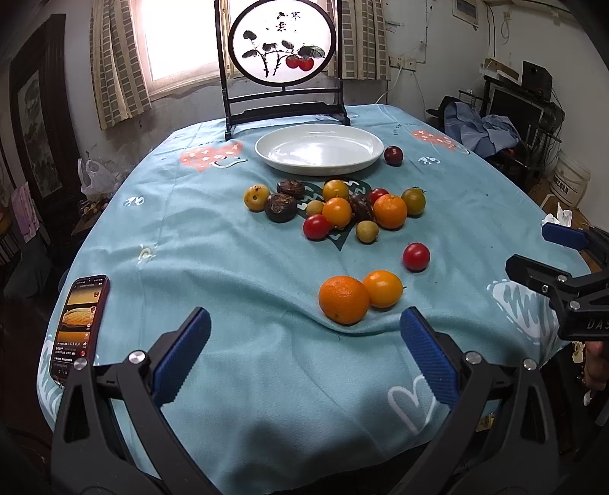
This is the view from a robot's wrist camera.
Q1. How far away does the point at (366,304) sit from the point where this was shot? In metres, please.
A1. Estimated at 0.185 metres.

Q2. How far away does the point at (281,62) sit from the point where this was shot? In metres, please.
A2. Estimated at 0.518 metres.

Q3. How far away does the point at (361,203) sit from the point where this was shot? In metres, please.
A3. Estimated at 0.276 metres.

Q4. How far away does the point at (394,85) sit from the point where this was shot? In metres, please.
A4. Estimated at 1.111 metres.

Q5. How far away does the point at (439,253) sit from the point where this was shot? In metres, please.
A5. Estimated at 0.249 metres.

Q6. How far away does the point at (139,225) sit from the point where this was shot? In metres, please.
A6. Estimated at 0.314 metres.

